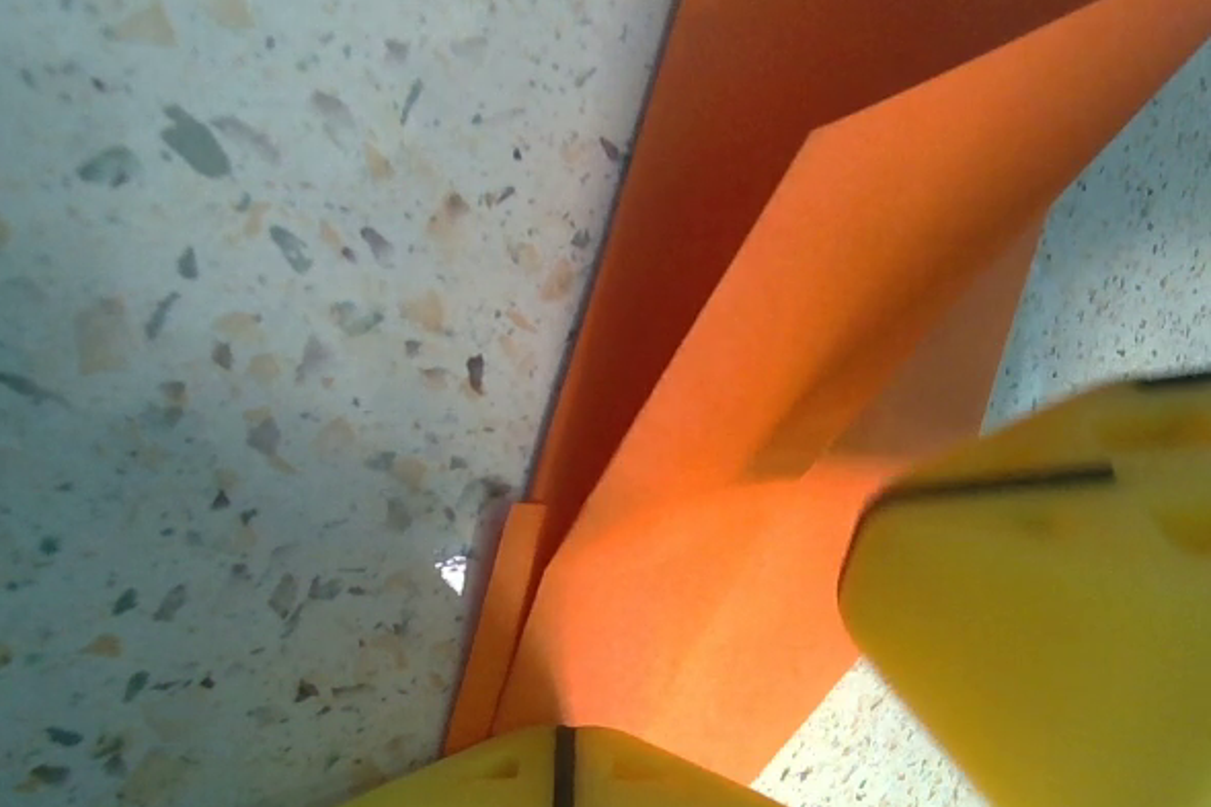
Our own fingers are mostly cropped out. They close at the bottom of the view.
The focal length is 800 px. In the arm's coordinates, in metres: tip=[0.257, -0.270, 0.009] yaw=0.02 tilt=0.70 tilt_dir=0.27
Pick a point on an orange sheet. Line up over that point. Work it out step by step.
Orange sheet: at (852, 159)
Going straight down, the gripper lands at: (552, 758)
Error right in the image ≈ 0.016 m
Error up in the image ≈ 0.066 m
Image right, in the arm's axes = (cos(yaw), sin(yaw)) = (cos(0.02), sin(0.02)) = (1.000, 0.020)
Image up, in the arm's axes = (-sin(yaw), cos(yaw)) = (-0.020, 1.000)
Move = error right × image right + error up × image up = 0.016 × (1.000, 0.020) + 0.066 × (-0.020, 1.000) = (0.015, 0.066) m
Goal = tip + move = (0.257, -0.270) + (0.015, 0.066) = (0.272, -0.204) m
Length of the move = √(0.015² + 0.066²) = 0.068 m
Already lined up (within 0.02 m)? 0.068 ≥ 0.02, so no
